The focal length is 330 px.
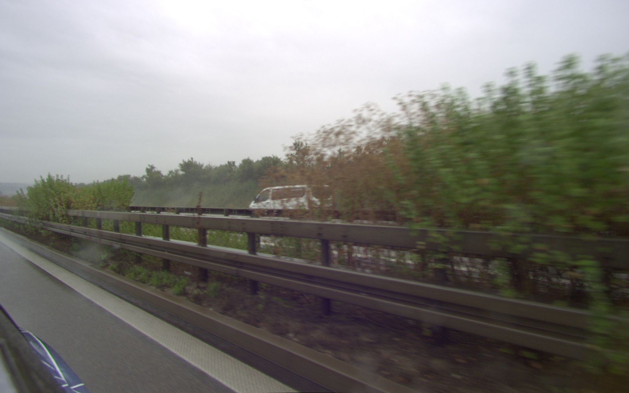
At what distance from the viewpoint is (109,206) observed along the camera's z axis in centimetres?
1254

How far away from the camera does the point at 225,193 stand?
4658 centimetres

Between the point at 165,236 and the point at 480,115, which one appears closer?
the point at 480,115

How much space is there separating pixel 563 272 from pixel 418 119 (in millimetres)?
2083

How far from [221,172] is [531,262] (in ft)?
165

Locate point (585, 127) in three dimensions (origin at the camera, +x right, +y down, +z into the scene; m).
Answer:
(1.56, -0.37, 1.85)

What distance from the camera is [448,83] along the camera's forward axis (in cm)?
267

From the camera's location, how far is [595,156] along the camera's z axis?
1.78m

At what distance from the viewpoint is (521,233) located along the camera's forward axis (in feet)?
7.06

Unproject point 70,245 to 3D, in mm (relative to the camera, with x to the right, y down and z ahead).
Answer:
(-7262, 1475, 9945)

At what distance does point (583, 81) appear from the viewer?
6.59ft

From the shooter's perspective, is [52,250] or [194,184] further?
[194,184]

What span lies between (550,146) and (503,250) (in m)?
0.75

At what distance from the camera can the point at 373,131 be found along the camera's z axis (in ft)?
14.4

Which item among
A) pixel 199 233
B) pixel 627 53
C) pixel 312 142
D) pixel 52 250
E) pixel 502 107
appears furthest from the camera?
pixel 52 250

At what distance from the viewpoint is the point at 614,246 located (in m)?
1.88

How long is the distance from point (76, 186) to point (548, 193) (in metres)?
14.4

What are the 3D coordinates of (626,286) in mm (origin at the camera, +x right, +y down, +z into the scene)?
(1618, 454, 1671)

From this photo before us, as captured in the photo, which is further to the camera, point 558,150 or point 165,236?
point 165,236

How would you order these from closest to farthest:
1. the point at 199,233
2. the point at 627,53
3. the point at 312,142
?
the point at 627,53
the point at 312,142
the point at 199,233

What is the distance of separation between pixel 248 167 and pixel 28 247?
117ft

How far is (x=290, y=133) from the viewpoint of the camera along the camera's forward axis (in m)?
4.86

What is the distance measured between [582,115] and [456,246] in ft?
3.71
